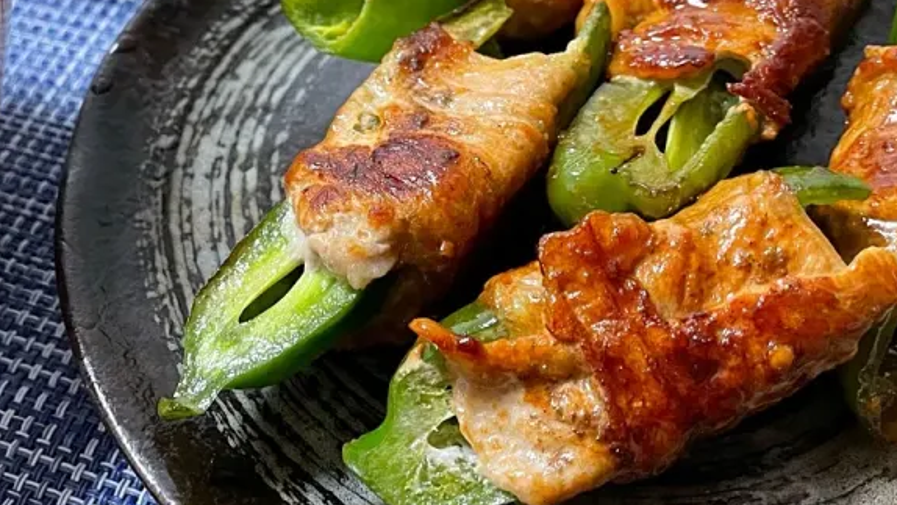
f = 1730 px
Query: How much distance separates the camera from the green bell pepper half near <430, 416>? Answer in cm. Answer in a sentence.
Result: The green bell pepper half near <430, 416> sits about 25.9 cm away.
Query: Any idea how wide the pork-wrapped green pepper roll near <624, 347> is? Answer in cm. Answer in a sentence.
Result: That'd be about 3.7 cm.
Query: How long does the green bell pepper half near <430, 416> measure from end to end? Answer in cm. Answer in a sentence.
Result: It measures roughly 8.3 cm.
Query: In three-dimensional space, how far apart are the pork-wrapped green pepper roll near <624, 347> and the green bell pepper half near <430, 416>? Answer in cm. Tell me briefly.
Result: Close to 3.1 cm.
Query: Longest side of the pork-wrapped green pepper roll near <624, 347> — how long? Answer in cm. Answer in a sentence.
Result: It's about 8.5 cm long.
